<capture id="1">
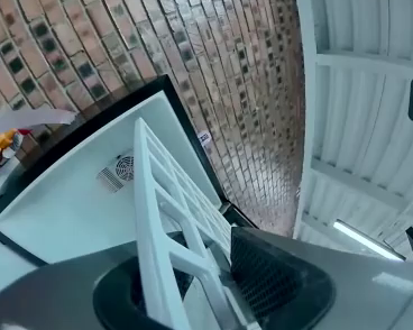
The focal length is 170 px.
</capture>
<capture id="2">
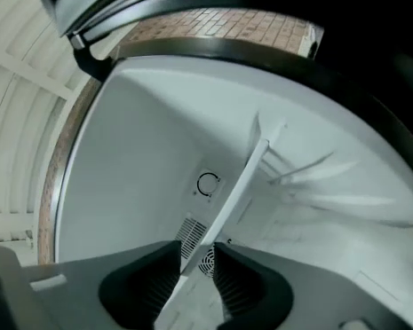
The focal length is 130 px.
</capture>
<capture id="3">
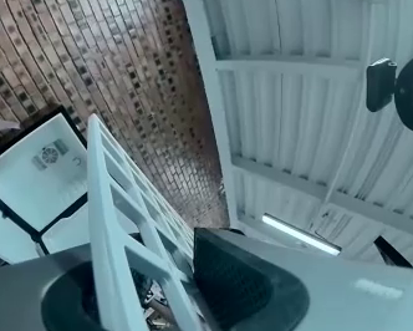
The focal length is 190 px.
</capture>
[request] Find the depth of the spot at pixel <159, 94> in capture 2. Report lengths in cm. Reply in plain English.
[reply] 9.3 centimetres.
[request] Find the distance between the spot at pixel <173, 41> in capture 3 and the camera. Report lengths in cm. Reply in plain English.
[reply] About 125.7 centimetres from the camera.
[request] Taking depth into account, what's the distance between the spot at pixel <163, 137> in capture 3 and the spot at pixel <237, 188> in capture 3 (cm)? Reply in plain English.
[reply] It comes to 229.8 centimetres.
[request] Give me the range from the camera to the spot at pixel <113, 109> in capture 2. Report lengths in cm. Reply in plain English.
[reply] The spot at pixel <113, 109> in capture 2 sits about 9.1 centimetres away.
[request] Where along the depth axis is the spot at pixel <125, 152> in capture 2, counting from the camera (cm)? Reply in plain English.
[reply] Somewhere near 11.8 centimetres.
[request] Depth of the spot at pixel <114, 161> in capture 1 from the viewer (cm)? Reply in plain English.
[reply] I'd say 47.4 centimetres.
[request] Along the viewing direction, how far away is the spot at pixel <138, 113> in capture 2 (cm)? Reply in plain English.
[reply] Around 11.2 centimetres.
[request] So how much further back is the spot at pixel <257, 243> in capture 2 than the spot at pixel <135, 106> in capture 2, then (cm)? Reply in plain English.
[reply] Around 10.7 centimetres deeper.
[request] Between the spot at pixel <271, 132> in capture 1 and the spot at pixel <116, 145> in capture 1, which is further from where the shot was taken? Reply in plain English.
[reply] The spot at pixel <271, 132> in capture 1, I'd say.
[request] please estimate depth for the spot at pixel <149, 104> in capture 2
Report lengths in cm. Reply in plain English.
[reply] The camera is 11.3 centimetres from the spot at pixel <149, 104> in capture 2.
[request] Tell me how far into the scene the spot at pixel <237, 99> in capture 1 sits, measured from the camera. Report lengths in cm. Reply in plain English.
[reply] Approximately 85.3 centimetres.
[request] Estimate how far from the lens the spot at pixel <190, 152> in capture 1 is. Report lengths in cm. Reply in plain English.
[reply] Around 38.4 centimetres.
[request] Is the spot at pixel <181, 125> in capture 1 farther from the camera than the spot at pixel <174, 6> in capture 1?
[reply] no
